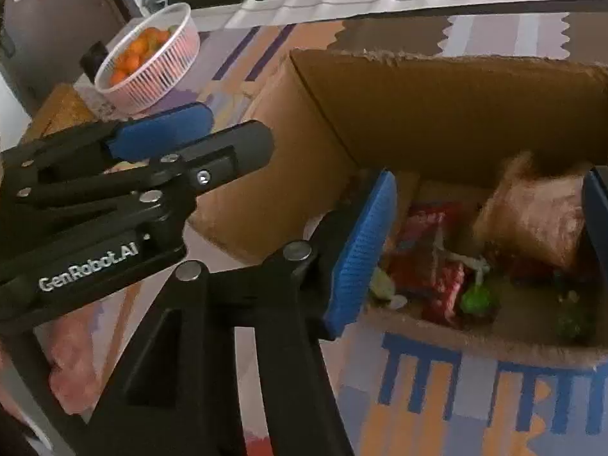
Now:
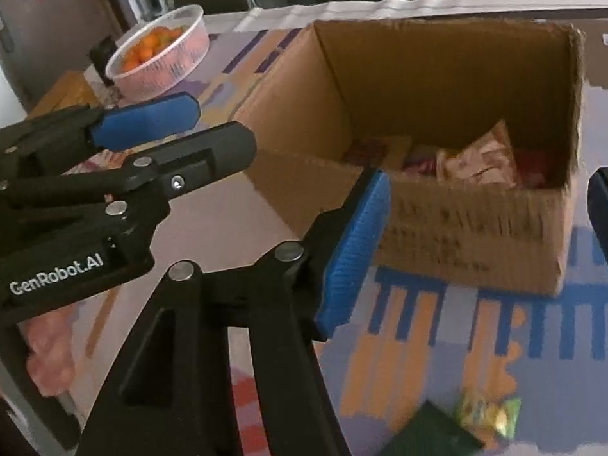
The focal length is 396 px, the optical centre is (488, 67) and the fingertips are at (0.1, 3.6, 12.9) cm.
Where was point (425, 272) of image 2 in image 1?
[438, 341]
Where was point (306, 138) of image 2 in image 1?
[296, 177]
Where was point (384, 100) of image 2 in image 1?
[383, 135]
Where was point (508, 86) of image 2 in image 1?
[536, 127]
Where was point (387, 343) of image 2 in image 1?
[400, 415]
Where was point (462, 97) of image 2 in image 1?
[477, 137]
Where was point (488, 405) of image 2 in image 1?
out of view
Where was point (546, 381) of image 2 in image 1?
[569, 455]
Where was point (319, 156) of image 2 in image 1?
[311, 200]
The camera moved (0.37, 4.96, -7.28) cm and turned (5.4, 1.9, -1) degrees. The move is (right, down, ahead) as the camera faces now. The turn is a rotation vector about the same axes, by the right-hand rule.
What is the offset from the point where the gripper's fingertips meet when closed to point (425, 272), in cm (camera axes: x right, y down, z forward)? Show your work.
Same point in image 1: (438, 341)
Lens distortion: too large to triangulate
Depth by eye ≈ 27.1 cm
Right of the camera ≈ -4.9 cm
Down from the camera ≈ 15.7 cm
Offset = (right, down, depth) - fingertips = (-4.9, 15.7, 27.1) - (0.1, 3.6, 12.9) = (-5.0, 12.1, 14.2) cm
Between the fingers? no
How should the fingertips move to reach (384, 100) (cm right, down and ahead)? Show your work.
Same point in image 1: (383, 135)
Lens distortion: small
Without the rotation = (383, 135) rotated by (-5.4, -1.9, 1) degrees = (365, 173)
Parallax in y = 173 - 100 = 73 px
Pixels from centre = 173 - 67 = 106 px
Depth = (focal length · move down - pixels from centre · move ahead) / parallax = (396 · 4.96 - 106 · (-7.28)) / 73 = (1964.16 - (-771.68)) / 73 = 2735.84 / 73 = 37.5 cm
Right of the camera ≈ -10.1 cm
Down from the camera ≈ 3.2 cm
Offset = (right, down, depth) - fingertips = (-10.1, 3.2, 37.5) - (0.1, 3.6, 12.9) = (-10.2, -0.4, 24.6) cm
Between the fingers? no
